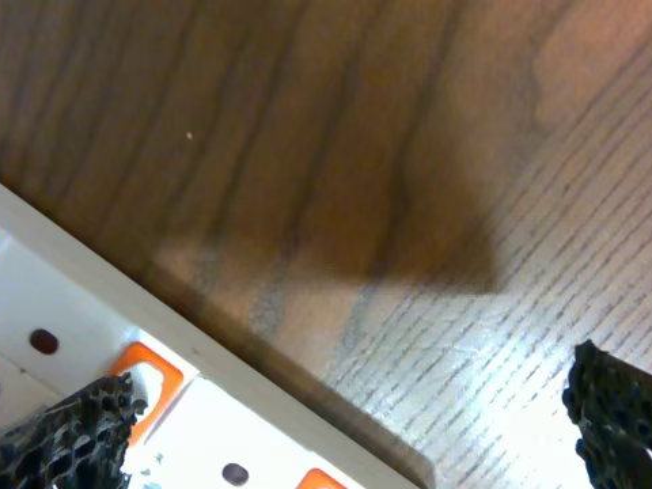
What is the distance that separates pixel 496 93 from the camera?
0.368ft

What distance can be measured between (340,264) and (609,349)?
3.18 inches

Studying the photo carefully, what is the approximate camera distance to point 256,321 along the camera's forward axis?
0.407 ft

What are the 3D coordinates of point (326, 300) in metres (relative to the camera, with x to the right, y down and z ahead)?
(0.000, 0.016, 0.122)

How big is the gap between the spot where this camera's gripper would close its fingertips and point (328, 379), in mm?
32

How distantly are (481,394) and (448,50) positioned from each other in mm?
95

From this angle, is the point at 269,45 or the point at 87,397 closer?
the point at 87,397

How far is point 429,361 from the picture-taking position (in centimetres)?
12.5

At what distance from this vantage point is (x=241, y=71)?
11.2cm

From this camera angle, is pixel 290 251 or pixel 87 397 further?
pixel 290 251

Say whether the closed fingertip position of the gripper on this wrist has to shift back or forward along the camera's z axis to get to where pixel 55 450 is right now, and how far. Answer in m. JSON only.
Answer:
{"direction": "back", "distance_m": 0.023}

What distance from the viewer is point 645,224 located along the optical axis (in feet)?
0.39

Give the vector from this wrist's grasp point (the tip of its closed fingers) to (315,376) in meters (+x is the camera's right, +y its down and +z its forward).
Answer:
(-0.004, 0.004, 0.032)

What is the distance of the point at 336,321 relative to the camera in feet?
0.41

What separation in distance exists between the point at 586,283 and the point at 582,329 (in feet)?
0.04

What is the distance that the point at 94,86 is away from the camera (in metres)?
0.11

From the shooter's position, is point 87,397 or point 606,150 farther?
point 606,150

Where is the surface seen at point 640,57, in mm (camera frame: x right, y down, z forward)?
(79, -47, 109)

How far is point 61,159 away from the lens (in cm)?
11.8

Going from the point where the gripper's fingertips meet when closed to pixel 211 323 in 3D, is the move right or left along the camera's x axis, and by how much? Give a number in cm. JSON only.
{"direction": "left", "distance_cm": 3.3}

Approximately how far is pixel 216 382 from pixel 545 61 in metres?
0.12

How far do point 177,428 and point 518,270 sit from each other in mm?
98

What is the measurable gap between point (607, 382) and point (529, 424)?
0.06m

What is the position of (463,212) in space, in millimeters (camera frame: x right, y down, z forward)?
(37, -9, 118)

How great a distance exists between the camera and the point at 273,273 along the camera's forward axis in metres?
0.12
